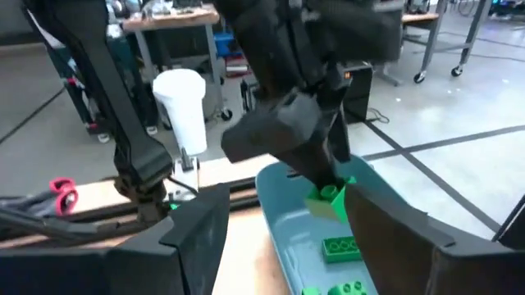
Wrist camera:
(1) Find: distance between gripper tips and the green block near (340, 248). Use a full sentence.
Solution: The green block near (340, 248) lies roughly 13.9 inches from the fingertips.
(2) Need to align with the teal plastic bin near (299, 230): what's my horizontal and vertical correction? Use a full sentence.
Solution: The end effector points straight at the teal plastic bin near (299, 230) after shifting 2.0 inches to the right and 9.5 inches down.
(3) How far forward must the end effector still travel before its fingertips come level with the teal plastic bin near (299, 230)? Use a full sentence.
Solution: The teal plastic bin near (299, 230) lies ahead of the gripper tips, along the gripper axis, by 11.5 inches.
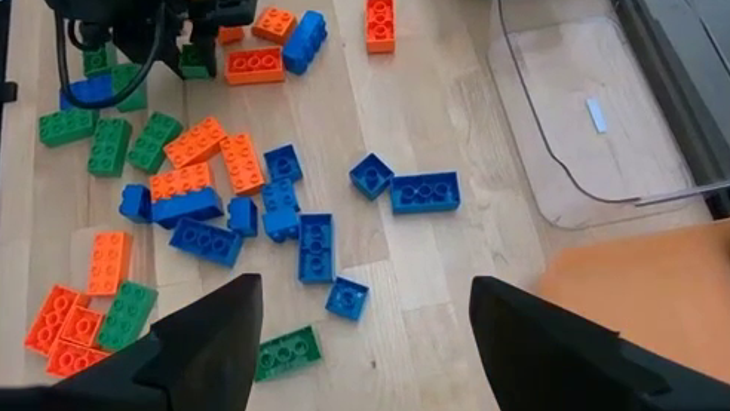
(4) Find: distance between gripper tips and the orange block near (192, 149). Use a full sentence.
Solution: The orange block near (192, 149) lies roughly 17.0 inches from the fingertips.
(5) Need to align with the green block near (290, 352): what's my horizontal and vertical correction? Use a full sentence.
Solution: The end effector points straight at the green block near (290, 352) after shifting 1.7 inches to the left and 8.3 inches down.
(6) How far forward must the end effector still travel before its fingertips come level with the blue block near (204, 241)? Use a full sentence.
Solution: The blue block near (204, 241) lies ahead of the gripper tips, along the gripper axis, by 13.3 inches.
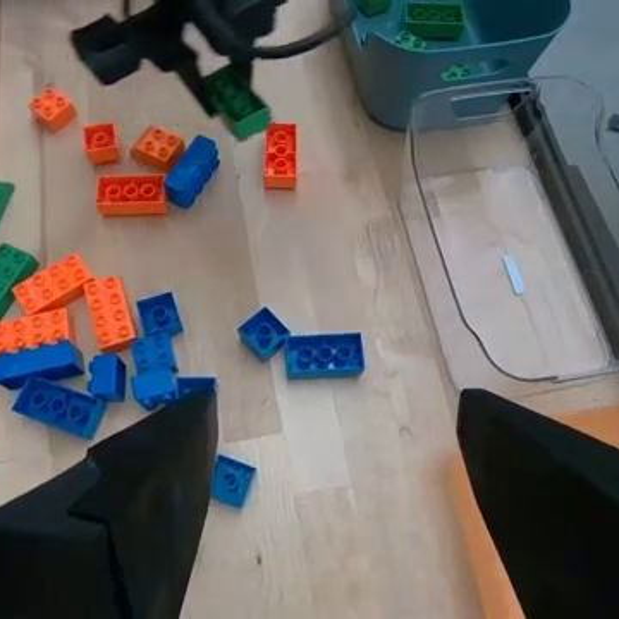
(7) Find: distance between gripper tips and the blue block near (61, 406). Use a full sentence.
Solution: The blue block near (61, 406) lies roughly 15.5 inches from the fingertips.
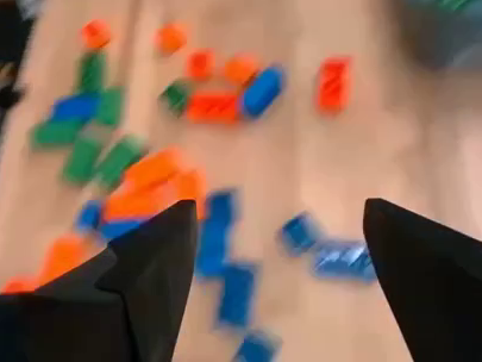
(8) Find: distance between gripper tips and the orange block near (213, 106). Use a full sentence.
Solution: The orange block near (213, 106) lies roughly 15.2 inches from the fingertips.
